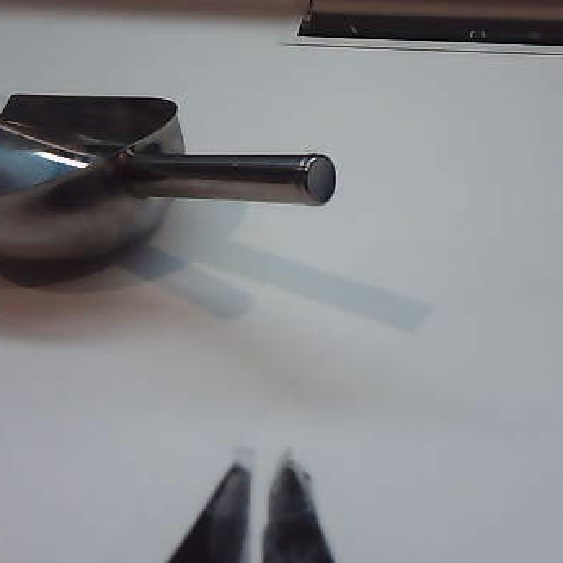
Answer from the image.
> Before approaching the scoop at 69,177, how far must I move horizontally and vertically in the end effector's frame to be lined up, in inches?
You'd move 3.9 in left and 2.8 in down.
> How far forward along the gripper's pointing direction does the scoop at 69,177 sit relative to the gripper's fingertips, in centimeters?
Around 19.7 cm forward.
